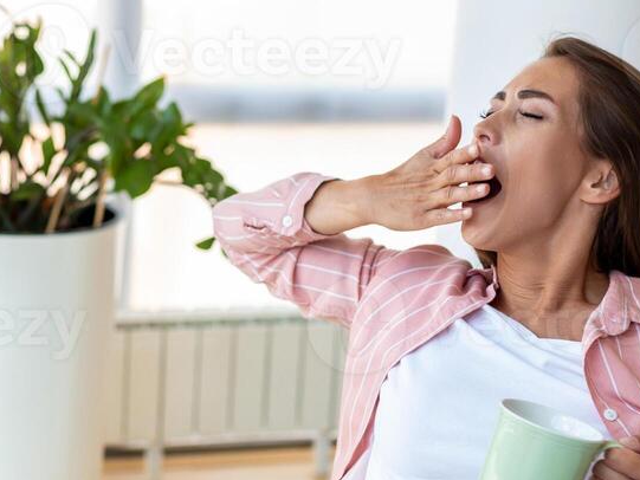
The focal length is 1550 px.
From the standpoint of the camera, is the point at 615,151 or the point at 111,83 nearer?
the point at 615,151

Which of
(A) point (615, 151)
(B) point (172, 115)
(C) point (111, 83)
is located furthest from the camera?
(C) point (111, 83)

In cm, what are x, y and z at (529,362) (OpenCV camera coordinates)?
(22, 13, 171)

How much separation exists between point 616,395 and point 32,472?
1.19m

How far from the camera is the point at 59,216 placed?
8.40 feet

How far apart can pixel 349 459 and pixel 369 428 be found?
0.05m

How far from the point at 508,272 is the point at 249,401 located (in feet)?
5.85

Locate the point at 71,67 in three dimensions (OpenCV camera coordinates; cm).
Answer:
(-52, -36, 325)

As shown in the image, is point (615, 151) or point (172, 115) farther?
point (172, 115)

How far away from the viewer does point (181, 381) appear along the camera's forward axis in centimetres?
343

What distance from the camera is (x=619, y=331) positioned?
1667mm

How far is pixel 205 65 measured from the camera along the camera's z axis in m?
3.40

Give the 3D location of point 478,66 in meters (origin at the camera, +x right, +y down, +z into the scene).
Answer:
(0.23, -0.26, 2.41)

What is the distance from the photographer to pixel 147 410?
341 cm

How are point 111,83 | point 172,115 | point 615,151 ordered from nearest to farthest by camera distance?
point 615,151 → point 172,115 → point 111,83

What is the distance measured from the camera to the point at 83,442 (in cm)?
258

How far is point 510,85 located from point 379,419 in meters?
0.40

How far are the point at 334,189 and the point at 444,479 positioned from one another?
0.36 meters

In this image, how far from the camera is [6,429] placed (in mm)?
2496

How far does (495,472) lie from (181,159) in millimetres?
1293

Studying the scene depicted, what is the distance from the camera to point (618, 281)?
1.74 metres

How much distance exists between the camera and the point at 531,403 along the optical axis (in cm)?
147

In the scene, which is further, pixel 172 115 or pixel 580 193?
pixel 172 115
